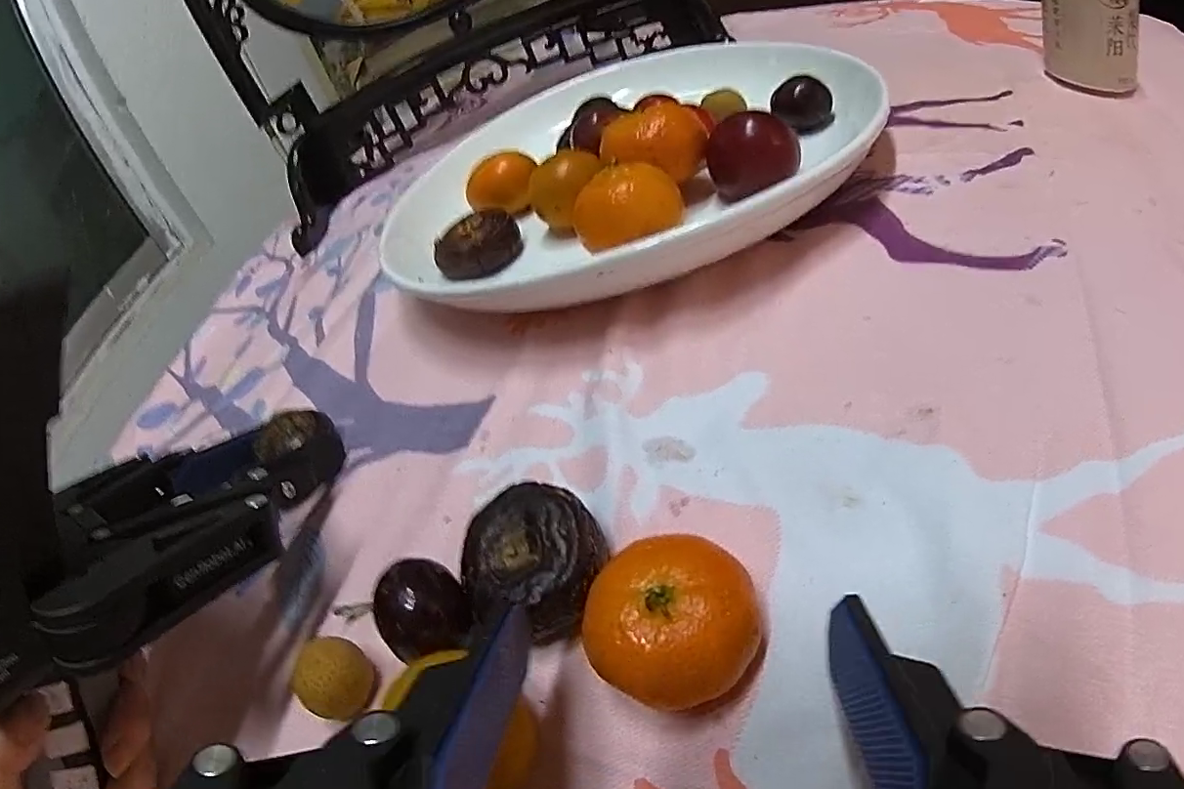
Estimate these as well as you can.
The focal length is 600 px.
If a laser pointer held at the can at column 1073, row 19 put its dot on the tangerine at column 671, row 618, in which direction across the image was it shining, right or left?
[A] left
[B] right
=> [A] left
If something is placed just left of the tangerine at column 671, row 618 in the picture, is it on the side of the tangerine at column 671, row 618 that faces the can at column 1073, row 19?
[A] yes
[B] no
=> [B] no
Towing the tangerine at column 671, row 618 and the can at column 1073, row 19 away from the lens together, is the can at column 1073, row 19 the trailing one?
[A] yes
[B] no
=> [B] no
Would the tangerine at column 671, row 618 need a longer hook than the can at column 1073, row 19 to pull it in to the camera?
[A] no
[B] yes
=> [A] no
Which of the can at column 1073, row 19 or the tangerine at column 671, row 618 survives longer if the picture is cropped upward from its bottom?
[A] the tangerine
[B] the can
=> [B] the can
